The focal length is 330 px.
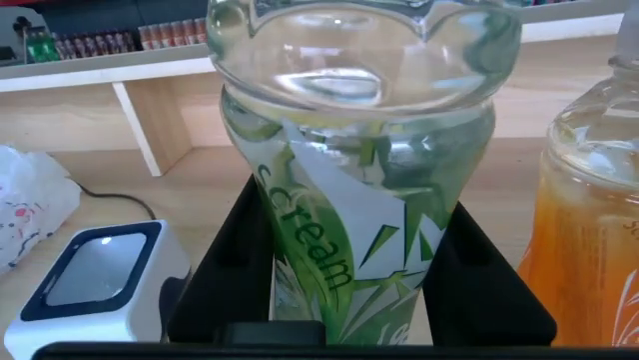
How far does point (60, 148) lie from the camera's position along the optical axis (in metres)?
0.696

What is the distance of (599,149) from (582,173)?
12 millimetres

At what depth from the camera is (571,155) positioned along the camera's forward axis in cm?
15.1

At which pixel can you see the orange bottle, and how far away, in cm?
(589, 230), 15.3 cm

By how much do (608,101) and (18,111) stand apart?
0.903 m

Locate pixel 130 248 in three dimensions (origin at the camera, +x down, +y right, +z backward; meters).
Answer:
(0.059, -0.167, -0.292)

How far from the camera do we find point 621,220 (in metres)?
0.144

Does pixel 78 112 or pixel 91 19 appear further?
pixel 91 19

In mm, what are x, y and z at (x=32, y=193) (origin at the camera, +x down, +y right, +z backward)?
(14, -361, -414)

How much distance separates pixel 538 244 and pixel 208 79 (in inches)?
20.65

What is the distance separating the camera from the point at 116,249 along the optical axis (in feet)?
0.958

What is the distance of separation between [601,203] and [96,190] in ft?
2.035

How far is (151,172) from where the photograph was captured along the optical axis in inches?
22.17

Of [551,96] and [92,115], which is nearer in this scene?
[551,96]

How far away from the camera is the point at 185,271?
322 mm

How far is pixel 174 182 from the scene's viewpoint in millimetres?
524

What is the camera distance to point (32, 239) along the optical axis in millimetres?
394

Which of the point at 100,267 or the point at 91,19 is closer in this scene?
the point at 100,267
